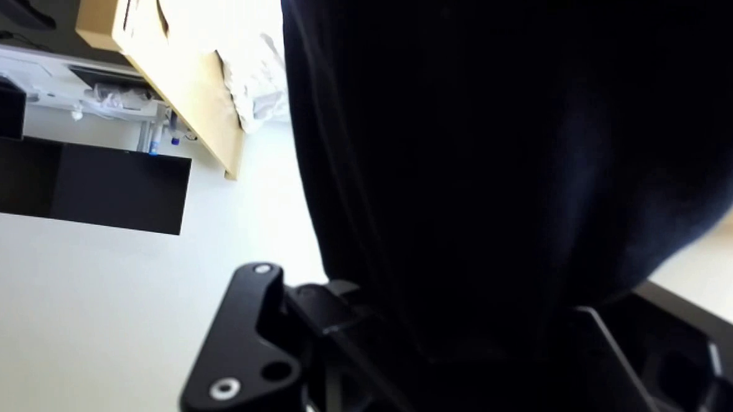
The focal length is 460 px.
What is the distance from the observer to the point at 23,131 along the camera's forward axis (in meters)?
2.181

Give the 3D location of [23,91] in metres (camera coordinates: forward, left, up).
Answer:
(2.098, 1.586, 0.528)

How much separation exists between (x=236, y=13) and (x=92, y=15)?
1.512 ft

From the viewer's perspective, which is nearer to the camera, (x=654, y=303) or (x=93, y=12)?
(x=654, y=303)

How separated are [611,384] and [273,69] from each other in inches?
60.79

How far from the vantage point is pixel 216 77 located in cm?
136.1

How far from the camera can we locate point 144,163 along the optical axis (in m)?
2.054

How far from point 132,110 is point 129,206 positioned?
453 mm

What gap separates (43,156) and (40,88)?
0.306 metres

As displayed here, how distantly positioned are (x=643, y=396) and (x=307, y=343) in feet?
0.205

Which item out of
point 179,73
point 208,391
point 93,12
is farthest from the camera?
point 179,73

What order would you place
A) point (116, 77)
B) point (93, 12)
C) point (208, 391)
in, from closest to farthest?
point (208, 391), point (93, 12), point (116, 77)

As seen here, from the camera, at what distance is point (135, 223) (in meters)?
2.019

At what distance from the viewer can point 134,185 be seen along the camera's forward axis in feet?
6.706

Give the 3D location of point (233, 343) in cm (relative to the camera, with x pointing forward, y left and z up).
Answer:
(9.6, 2.9, -2.9)

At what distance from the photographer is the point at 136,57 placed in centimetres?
85.0

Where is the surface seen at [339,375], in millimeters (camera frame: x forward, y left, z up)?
(100, 6, -38)

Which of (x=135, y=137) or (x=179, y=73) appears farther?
(x=135, y=137)

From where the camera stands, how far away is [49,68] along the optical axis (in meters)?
1.731

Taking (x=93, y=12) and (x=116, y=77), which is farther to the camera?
(x=116, y=77)

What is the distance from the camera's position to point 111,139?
2.153m

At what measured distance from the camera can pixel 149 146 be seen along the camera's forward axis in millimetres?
2020

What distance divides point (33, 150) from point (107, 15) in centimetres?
173.6
